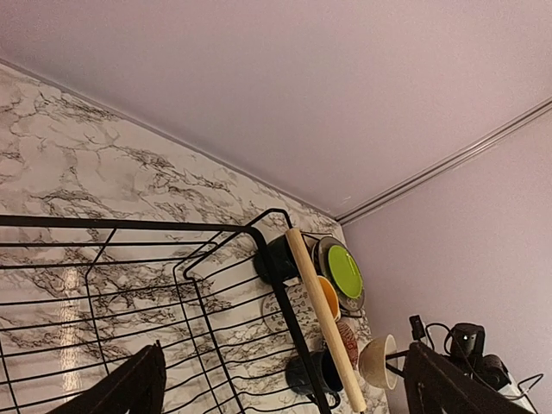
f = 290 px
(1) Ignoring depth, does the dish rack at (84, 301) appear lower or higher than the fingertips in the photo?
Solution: Higher.
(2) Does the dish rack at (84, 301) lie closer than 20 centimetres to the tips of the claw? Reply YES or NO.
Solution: NO.
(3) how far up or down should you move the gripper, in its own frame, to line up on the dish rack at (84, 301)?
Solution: Down 13.2 centimetres.
